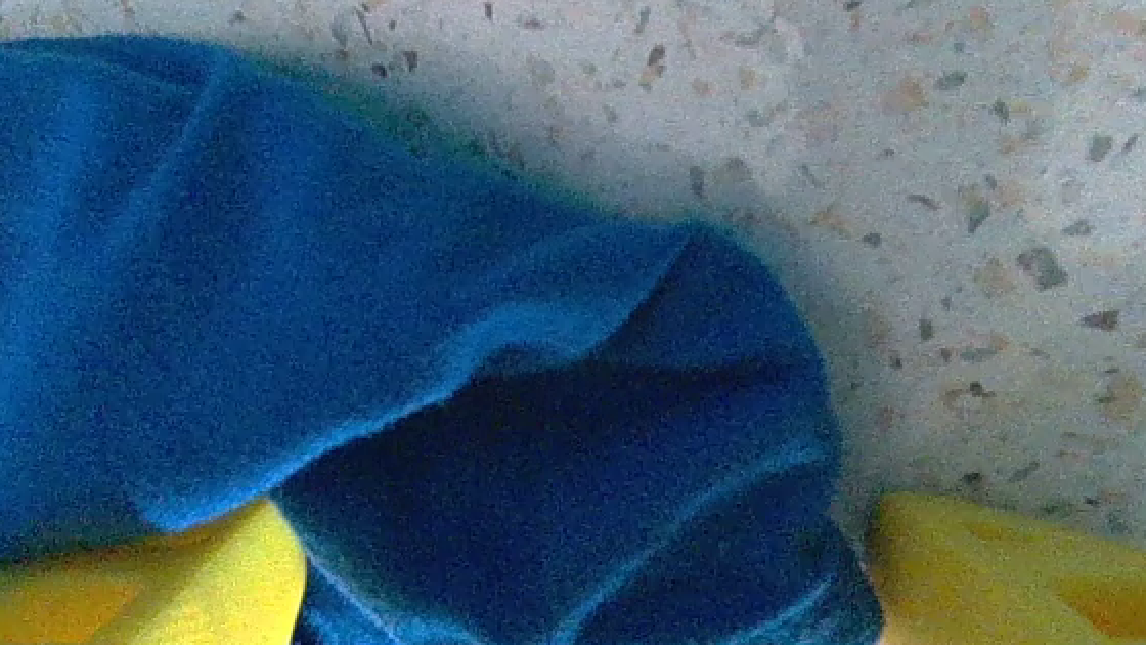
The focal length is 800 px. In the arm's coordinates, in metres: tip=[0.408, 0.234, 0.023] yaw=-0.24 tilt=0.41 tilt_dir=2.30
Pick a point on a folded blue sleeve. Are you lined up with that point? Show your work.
Folded blue sleeve: at (590, 492)
Spot straight below the gripper: (583, 531)
Error right in the picture ≈ 0.004 m
Error up in the picture ≈ 0.010 m
Picture right, in the arm's axes = (cos(yaw), sin(yaw)) = (cos(-0.24), sin(-0.24)) = (0.971, -0.238)
Picture up, in the arm's axes = (-sin(yaw), cos(yaw)) = (0.238, 0.971)
Move = error right · picture right + error up · picture up = 0.004 · (0.971, -0.238) + 0.010 · (0.238, 0.971) = (0.006, 0.009) m
Target = tip + move = (0.408, 0.234) + (0.006, 0.009) = (0.414, 0.243) m
Length of the move = √(0.006² + 0.009²) = 0.011 m
Lined up (within 0.02 m)? 0.011 < 0.02, so yes
